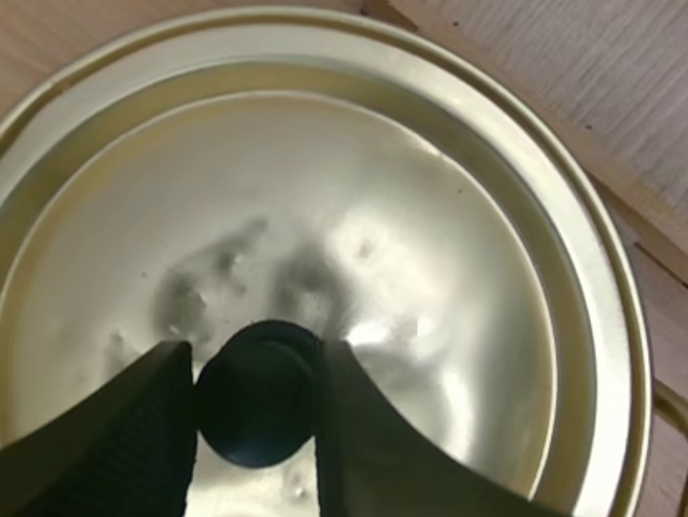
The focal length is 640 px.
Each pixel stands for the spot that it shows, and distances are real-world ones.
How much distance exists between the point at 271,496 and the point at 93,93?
0.097m

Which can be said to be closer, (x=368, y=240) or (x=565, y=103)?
(x=368, y=240)

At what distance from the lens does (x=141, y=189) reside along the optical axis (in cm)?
14.7

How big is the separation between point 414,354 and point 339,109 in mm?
59

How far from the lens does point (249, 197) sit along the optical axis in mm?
148

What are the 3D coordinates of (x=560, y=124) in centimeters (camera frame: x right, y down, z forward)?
(7.3, -4.5, 21.6)

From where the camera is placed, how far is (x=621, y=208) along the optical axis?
0.714 ft

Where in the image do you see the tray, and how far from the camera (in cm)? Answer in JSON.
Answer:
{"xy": [642, 17], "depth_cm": 22.4}

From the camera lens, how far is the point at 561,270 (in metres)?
0.151

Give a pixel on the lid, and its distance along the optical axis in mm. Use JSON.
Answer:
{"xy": [347, 215], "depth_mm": 148}

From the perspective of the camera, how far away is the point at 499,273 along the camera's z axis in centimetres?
15.0

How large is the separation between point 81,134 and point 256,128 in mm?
40

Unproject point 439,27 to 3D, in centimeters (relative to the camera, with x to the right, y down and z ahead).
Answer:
(3.2, -7.6, 20.8)

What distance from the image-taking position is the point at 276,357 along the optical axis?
122 millimetres

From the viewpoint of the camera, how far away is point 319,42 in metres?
0.148

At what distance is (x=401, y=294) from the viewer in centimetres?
14.8

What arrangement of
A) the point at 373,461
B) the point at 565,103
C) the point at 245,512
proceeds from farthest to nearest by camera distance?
the point at 565,103 → the point at 245,512 → the point at 373,461

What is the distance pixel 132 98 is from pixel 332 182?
0.050 meters
